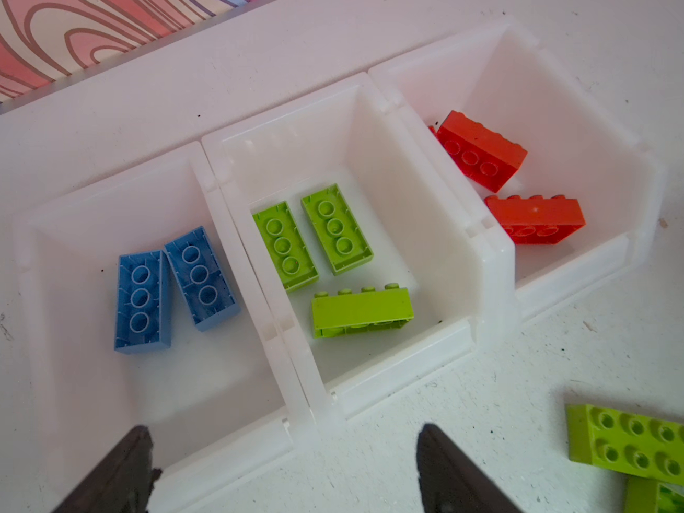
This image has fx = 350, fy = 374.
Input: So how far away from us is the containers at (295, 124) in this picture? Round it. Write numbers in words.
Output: twenty-three centimetres
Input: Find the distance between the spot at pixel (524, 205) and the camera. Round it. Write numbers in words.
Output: twenty-seven centimetres
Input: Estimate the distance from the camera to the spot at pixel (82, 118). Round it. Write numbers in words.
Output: thirty centimetres
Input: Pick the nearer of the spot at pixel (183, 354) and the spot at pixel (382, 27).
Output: the spot at pixel (183, 354)
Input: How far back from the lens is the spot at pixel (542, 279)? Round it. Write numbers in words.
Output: twenty-four centimetres
